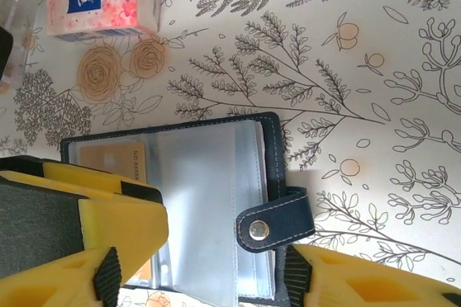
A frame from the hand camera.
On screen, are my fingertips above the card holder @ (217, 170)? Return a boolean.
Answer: False
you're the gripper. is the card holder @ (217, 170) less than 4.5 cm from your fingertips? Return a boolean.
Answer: False
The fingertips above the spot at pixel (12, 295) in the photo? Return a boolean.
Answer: True
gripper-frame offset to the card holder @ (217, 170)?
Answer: Right by 1.0 cm; down by 2.0 cm; forward by 8.5 cm
